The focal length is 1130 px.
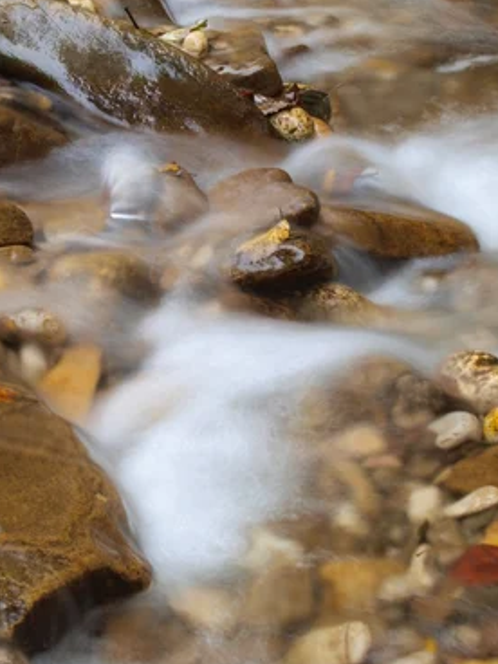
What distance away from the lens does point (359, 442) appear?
347 centimetres

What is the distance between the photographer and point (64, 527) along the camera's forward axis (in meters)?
2.88

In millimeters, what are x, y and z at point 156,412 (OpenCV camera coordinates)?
(-301, 259, 3652)

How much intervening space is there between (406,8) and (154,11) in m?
1.53

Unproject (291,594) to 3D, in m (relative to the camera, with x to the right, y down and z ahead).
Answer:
(0.11, 0.68, 3.00)

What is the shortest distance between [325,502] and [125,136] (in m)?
2.29

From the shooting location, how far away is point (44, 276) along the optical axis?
13.1ft

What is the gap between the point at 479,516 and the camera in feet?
10.5

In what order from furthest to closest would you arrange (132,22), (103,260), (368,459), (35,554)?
(132,22) → (103,260) → (368,459) → (35,554)

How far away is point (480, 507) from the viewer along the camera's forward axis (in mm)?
3215

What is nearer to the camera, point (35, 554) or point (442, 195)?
point (35, 554)

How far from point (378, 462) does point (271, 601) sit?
0.62 metres

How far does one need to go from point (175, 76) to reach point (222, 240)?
3.74 ft

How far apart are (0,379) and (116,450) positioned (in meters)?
0.42

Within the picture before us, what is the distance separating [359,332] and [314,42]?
2.77 metres

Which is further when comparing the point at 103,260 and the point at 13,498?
the point at 103,260

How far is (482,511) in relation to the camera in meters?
3.21

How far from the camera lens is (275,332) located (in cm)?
394

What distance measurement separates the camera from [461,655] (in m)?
2.83

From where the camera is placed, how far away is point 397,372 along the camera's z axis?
3.72 meters

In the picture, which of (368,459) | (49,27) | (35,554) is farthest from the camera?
(49,27)

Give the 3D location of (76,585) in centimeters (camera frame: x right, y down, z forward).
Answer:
(-42, 62, 277)

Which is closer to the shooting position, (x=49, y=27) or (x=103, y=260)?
(x=103, y=260)
